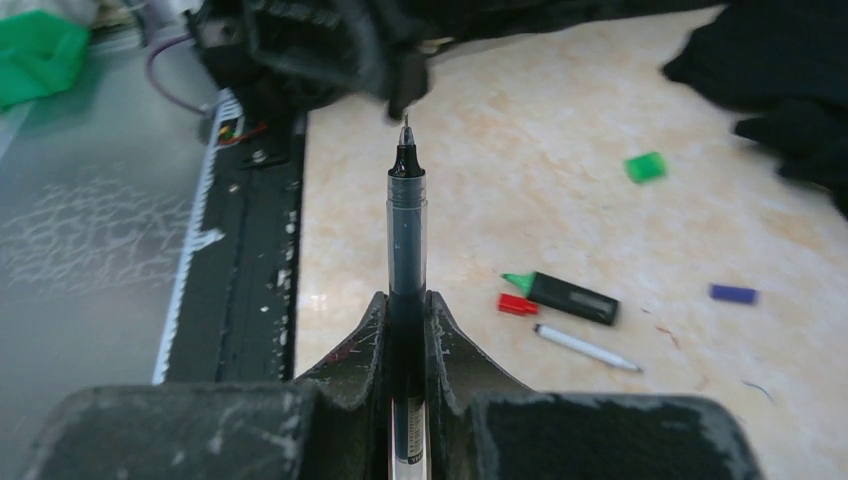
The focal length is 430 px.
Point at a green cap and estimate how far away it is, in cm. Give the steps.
Location: (646, 167)
Edges: (627, 173), (664, 161)
Span in pixels = sqrt((664 - 627)^2 + (173 - 161)^2) = 39 px
Physical span: about 3.6 cm
Depth = focal length * physical span / span in pixels = 430 * 3.6 / 39 = 39.7 cm
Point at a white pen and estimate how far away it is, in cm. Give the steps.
Location: (546, 332)
Edges: (534, 327), (642, 371)
Span in pixels = sqrt((642 - 534)^2 + (371 - 327)^2) = 117 px
Physical span: about 8.8 cm
Depth = focal length * physical span / span in pixels = 430 * 8.8 / 117 = 32.3 cm
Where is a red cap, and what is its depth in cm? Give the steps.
Location: (513, 304)
Edges: (498, 301), (537, 309)
Span in pixels = sqrt((537 - 498)^2 + (309 - 301)^2) = 40 px
Physical span: about 3.4 cm
Depth = focal length * physical span / span in pixels = 430 * 3.4 / 40 = 36.5 cm
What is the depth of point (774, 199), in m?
0.389
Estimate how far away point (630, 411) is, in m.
0.034
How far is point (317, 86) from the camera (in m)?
0.567
